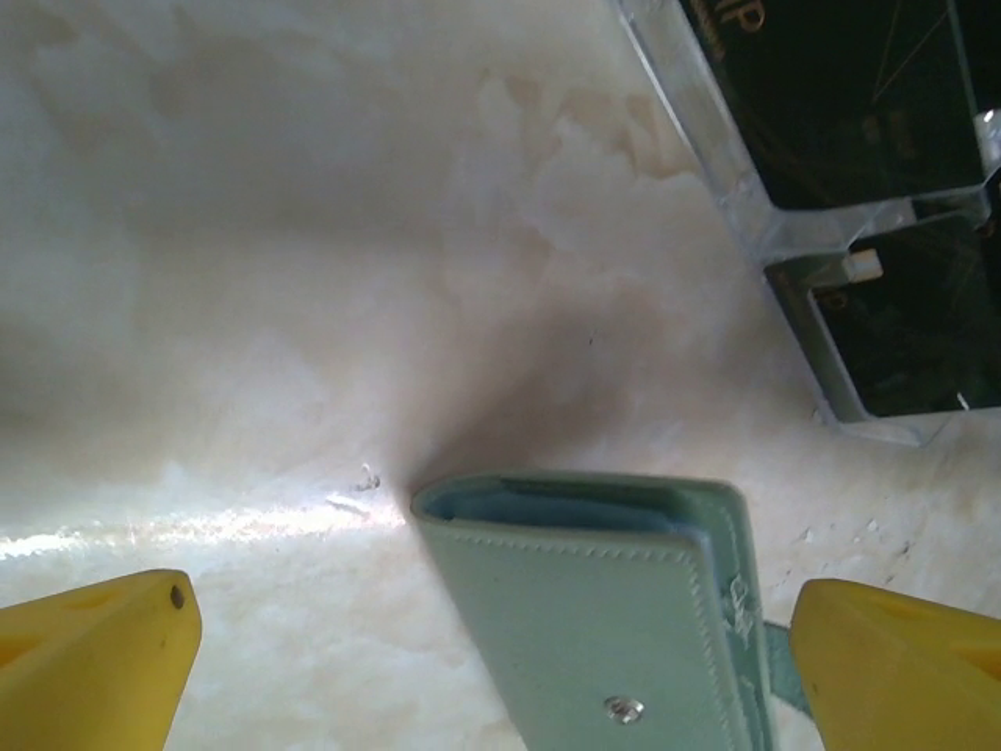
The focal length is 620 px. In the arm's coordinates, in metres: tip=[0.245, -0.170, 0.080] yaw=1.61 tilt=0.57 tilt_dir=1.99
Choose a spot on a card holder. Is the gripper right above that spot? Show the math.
Card holder: at (595, 596)
Going straight down, the gripper lands at: (354, 462)
Gap right in the image ~ 0.041 m
Gap up in the image ~ -0.027 m
Image right, in the arm's axes = (cos(yaw), sin(yaw)) = (cos(1.61), sin(1.61)) = (-0.039, 0.999)
Image up, in the arm's axes = (-sin(yaw), cos(yaw)) = (-0.999, -0.039)
Move = gap right * image right + gap up * image up = 0.041 * (-0.039, 0.999) + (-0.027) * (-0.999, -0.039) = (0.025, 0.042) m
Goal = tip + move = (0.245, -0.170) + (0.025, 0.042) = (0.270, -0.128) m
Length of the move = sqrt(0.025**2 + 0.042**2) = 0.049 m
Lined up (within 0.02 m)? 0.049 >= 0.02, so no
